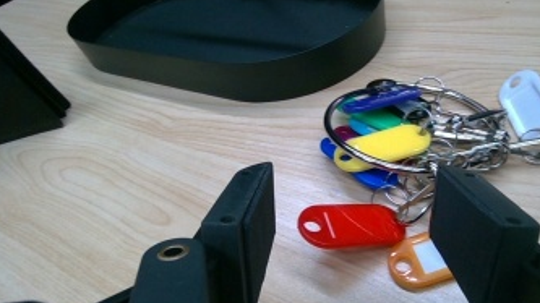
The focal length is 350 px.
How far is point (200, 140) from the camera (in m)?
0.220
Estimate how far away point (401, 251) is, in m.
0.145
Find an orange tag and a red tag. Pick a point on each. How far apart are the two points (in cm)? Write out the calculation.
Orange tag: at (417, 264), depth ≈ 14.0 cm
Red tag: at (351, 226), depth ≈ 14.3 cm
Gap in the image plane ≈ 3.0 cm
Depth gap = 14.3 - 14.0 = 0.3 cm
Total distance = √(gap in the image plane² + depth gap²) = √(3.0² + 0.3²) = 3.0 cm
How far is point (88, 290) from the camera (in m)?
0.163
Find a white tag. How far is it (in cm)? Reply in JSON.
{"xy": [529, 104], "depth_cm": 17.7}
